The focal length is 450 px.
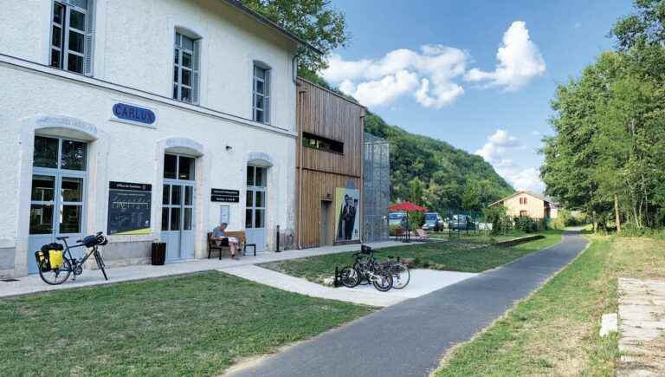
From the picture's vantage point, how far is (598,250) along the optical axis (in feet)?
72.5

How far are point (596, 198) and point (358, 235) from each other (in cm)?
2673

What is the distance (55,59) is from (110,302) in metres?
6.60

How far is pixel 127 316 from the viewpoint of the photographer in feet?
21.8

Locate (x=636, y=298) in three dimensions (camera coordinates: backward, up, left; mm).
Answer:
(-7660, -1854, -5130)

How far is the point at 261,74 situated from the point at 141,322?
12.8 meters

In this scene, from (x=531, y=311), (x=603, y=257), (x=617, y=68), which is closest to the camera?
(x=531, y=311)

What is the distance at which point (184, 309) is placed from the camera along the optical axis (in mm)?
7234

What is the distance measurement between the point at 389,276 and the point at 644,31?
21.7 metres

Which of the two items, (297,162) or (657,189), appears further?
(657,189)

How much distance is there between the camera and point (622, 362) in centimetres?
425

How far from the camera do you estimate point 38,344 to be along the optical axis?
205 inches

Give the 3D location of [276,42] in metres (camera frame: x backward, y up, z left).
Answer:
(-17.88, 5.72, 2.20)

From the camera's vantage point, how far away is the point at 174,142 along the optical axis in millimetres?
13336

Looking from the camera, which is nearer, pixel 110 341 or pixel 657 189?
pixel 110 341

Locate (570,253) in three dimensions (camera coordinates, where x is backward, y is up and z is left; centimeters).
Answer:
(-2141, -306, -1120)

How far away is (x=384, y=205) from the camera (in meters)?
25.7

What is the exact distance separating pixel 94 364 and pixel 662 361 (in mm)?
5491

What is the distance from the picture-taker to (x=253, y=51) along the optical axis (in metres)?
16.7

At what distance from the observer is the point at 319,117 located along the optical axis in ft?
66.7

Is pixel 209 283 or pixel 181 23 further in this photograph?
pixel 181 23

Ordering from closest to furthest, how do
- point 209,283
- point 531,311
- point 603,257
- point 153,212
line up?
point 531,311
point 209,283
point 153,212
point 603,257

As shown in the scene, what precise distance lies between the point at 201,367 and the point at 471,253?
16.1 metres
